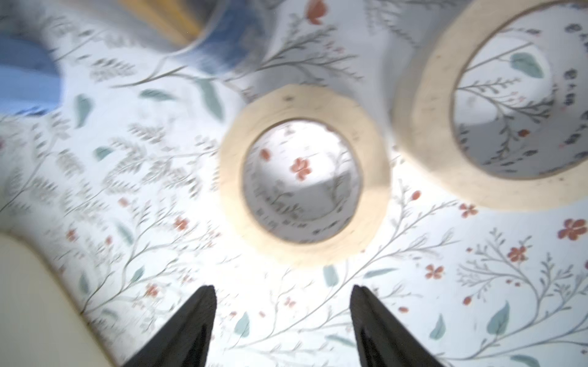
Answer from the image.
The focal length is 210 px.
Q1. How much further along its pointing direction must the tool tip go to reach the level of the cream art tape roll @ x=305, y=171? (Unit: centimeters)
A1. 9.6 centimeters

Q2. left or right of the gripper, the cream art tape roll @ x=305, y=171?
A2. Right

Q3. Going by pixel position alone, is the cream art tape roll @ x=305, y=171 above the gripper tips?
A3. Yes

